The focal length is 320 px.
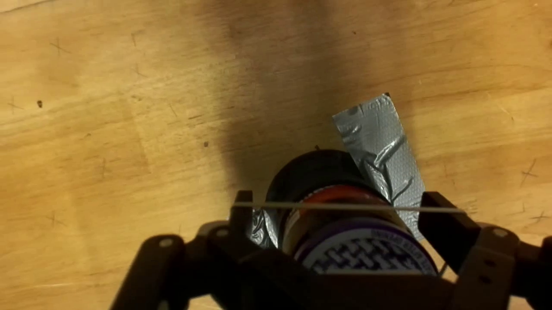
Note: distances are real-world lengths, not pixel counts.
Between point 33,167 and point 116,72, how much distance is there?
0.363 feet

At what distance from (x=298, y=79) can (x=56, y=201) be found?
231mm

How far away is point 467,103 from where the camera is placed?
0.801 feet

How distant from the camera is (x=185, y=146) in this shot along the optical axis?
260mm

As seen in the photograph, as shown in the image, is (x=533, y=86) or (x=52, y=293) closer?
(x=533, y=86)

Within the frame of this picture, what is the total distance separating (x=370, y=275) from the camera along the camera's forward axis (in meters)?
0.09

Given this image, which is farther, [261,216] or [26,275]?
[26,275]

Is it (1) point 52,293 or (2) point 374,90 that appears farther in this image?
(1) point 52,293

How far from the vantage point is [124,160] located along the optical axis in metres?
0.26

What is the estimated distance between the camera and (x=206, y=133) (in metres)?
0.26

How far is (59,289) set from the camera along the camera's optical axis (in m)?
0.28

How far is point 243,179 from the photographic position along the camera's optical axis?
263mm

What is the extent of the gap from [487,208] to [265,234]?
0.18 meters

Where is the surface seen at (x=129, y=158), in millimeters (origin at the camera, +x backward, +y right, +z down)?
(-264, -123, 1)

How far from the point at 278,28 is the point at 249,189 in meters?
0.13

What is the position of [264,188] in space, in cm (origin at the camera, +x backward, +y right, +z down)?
(-26.3, -1.0, 2.6)

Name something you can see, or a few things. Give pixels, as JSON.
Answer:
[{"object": "rubber band", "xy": [345, 207]}]

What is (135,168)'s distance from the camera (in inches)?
10.44
